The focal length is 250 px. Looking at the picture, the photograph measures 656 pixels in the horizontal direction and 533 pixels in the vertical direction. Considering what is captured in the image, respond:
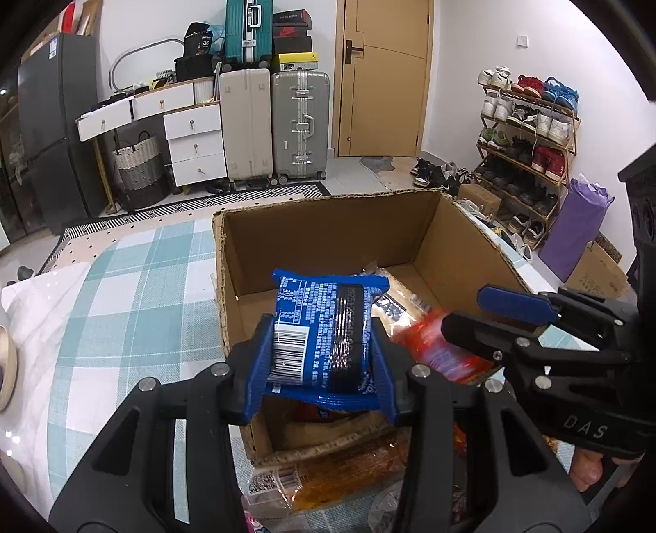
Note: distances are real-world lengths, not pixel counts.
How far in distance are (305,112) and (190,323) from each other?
1.882 m

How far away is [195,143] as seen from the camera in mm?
1586

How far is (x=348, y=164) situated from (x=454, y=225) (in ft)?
8.044

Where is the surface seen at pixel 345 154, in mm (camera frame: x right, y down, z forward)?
(294, -1160, 2697)

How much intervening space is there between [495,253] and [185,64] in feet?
6.734

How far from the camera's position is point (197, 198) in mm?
1829

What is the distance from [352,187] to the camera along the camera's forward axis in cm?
205.8

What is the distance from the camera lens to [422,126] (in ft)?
9.052

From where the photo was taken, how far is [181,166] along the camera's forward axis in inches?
65.20

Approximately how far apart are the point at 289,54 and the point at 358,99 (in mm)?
1035

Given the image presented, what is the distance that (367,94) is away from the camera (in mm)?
2304

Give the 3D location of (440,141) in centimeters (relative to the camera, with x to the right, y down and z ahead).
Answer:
(151.0, -144.1, 266.2)

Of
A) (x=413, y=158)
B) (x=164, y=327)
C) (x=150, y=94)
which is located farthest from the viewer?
(x=413, y=158)

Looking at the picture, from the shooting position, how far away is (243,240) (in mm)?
240

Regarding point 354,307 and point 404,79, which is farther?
point 404,79

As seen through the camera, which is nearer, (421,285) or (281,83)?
(421,285)

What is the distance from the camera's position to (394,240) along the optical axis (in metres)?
0.296
